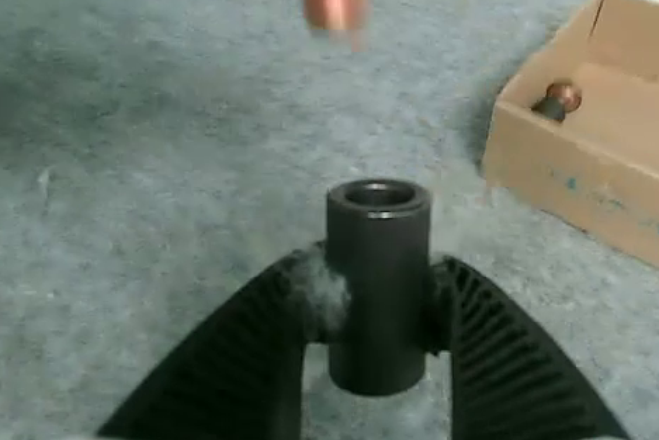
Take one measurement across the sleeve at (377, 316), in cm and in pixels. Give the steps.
Real size: about 3.8 cm
Edges: (377, 179), (377, 395)
Size in pixels = 395 - 179 = 216 px
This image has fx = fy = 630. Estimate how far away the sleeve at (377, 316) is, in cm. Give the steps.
Distance = focal length * real size / size in pixels = 630 * 3.8 / 216 = 11.1 cm
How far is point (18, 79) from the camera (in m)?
0.346
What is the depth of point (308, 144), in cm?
32.9
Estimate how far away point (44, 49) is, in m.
0.367
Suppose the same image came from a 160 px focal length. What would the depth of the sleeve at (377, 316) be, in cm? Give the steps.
Distance = focal length * real size / size in pixels = 160 * 3.8 / 216 = 2.8 cm
